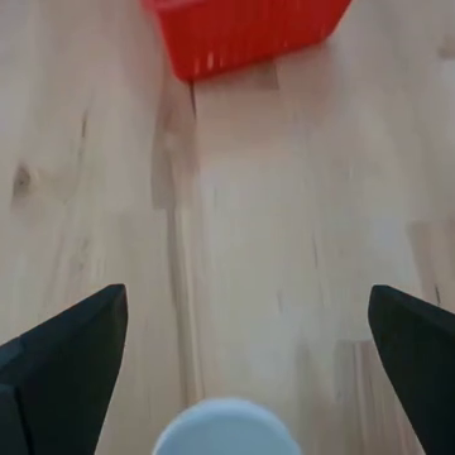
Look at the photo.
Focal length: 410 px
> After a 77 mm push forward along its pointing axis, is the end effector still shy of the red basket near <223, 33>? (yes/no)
Yes.
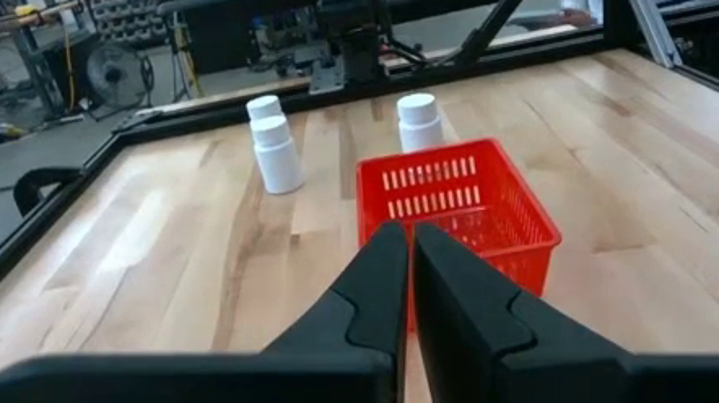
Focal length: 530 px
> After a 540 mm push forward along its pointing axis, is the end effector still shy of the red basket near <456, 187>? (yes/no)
No.
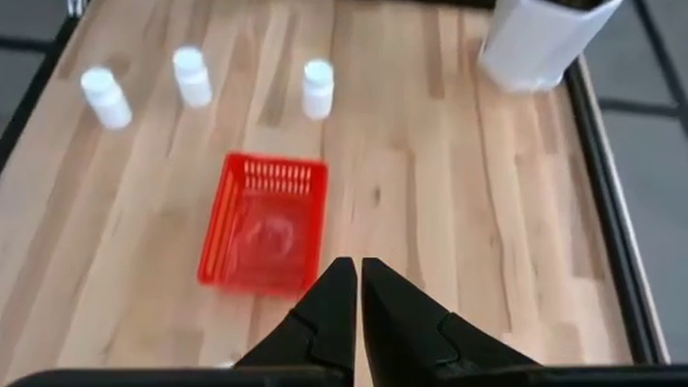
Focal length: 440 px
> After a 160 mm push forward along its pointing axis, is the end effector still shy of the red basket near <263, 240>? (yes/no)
Yes.
